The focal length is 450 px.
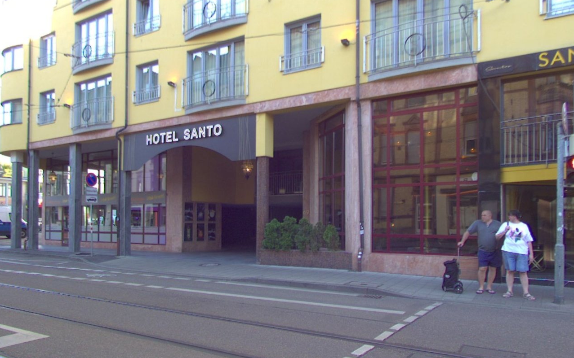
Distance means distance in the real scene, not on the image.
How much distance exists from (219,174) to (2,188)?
43.9m

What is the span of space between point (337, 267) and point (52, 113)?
643 inches

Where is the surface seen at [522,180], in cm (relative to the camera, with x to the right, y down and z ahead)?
(547, 6, 1081)

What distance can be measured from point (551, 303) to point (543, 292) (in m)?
1.18

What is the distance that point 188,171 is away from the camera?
2073 centimetres

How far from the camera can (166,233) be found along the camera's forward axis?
67.5ft

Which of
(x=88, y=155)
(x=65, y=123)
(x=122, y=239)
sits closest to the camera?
(x=122, y=239)

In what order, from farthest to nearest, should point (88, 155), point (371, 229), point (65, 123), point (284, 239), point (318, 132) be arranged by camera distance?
point (88, 155)
point (65, 123)
point (318, 132)
point (284, 239)
point (371, 229)

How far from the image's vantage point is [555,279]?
10.6 meters

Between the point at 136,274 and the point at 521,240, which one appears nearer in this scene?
the point at 521,240

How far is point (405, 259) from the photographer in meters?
12.2

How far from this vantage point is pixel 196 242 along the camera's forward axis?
2101cm

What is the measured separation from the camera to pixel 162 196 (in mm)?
20894

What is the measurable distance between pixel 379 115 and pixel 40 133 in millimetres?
16916

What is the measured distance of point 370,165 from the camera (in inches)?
510

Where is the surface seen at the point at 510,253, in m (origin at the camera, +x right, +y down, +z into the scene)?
(4.54, 1.49, 9.35)

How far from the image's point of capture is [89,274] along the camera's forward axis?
513 inches

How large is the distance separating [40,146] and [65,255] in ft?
18.4

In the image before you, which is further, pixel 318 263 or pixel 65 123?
pixel 65 123

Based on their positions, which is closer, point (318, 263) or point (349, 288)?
point (349, 288)

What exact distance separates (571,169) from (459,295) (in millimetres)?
3213

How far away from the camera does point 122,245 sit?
59.4 ft

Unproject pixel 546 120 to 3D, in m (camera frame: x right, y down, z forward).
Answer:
(6.16, -1.34, 11.18)
